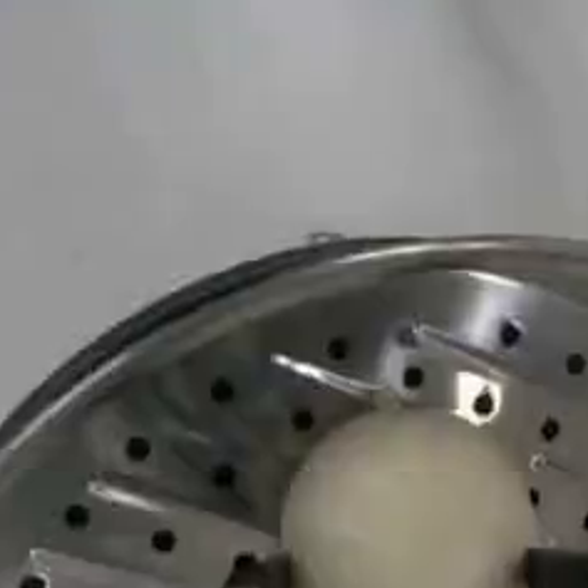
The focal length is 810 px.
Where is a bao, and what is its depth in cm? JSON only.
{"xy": [410, 529], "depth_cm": 19.0}
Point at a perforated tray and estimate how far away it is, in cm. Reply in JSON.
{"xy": [112, 584], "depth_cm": 22.8}
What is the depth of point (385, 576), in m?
0.19
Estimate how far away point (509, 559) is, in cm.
19.5
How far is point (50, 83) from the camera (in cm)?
34.3
